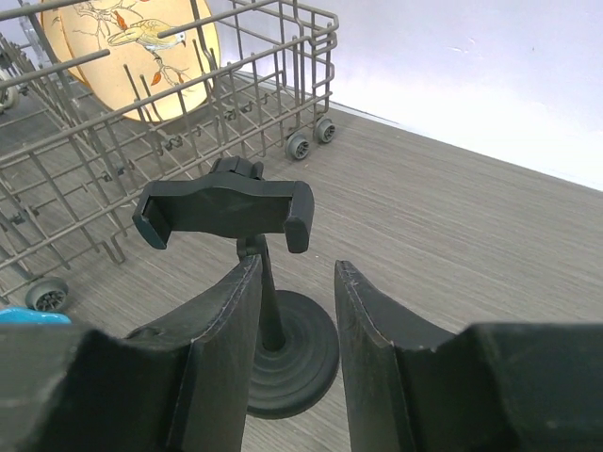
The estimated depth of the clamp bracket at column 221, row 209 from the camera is seventeen centimetres.
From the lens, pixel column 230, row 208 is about sixteen centimetres away.
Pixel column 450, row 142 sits fifty-two centimetres from the camera.
